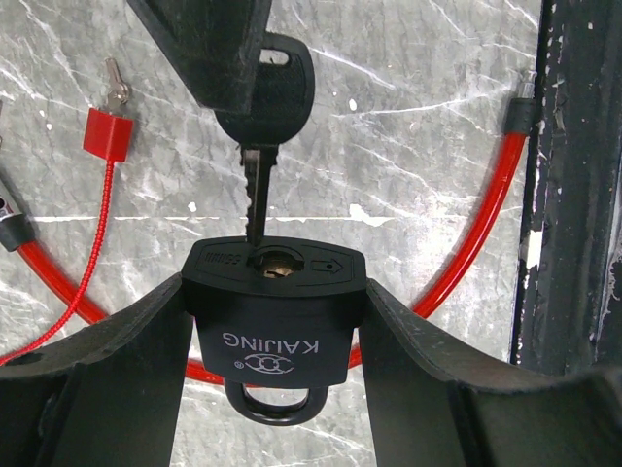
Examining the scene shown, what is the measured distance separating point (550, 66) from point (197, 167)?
10.67 inches

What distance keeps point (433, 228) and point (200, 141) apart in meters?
0.190

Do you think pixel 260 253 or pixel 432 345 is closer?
pixel 432 345

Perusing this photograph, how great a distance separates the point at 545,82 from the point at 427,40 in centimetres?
9.4

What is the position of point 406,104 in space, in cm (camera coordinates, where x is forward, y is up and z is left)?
(31.3, 9.5, -7.1)

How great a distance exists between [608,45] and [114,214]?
1.273ft

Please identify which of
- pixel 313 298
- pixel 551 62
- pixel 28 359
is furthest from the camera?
pixel 551 62

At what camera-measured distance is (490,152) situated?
0.321 metres

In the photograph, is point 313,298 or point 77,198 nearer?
point 313,298

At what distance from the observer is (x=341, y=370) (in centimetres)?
14.1

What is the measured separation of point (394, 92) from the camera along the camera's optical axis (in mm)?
311

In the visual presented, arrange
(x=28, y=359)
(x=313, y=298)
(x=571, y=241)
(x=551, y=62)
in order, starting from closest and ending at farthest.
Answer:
1. (x=28, y=359)
2. (x=313, y=298)
3. (x=551, y=62)
4. (x=571, y=241)

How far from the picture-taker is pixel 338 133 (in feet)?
1.033

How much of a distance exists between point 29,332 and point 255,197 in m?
0.310

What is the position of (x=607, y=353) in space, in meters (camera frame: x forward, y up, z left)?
(0.346, -0.098, -0.241)

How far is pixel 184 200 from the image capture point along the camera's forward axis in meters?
0.319

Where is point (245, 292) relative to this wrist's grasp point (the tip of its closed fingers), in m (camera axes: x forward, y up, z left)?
(-0.029, 0.002, 0.007)

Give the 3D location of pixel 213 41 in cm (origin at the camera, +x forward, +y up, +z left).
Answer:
(9.0, 4.2, 2.1)

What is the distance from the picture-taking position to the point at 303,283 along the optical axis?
4.85 inches

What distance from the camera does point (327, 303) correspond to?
12.1 centimetres

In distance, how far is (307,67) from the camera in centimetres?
10.7

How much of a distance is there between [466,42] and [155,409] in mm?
314

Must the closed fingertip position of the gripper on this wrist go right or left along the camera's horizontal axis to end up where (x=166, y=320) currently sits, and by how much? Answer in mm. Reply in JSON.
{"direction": "left", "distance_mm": 26}

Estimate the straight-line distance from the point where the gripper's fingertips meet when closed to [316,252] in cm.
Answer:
2.3

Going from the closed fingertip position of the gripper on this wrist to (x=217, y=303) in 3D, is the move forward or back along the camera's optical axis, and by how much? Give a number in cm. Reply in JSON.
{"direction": "back", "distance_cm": 2.4}

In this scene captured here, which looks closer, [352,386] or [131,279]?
[131,279]

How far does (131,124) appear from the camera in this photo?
0.290m
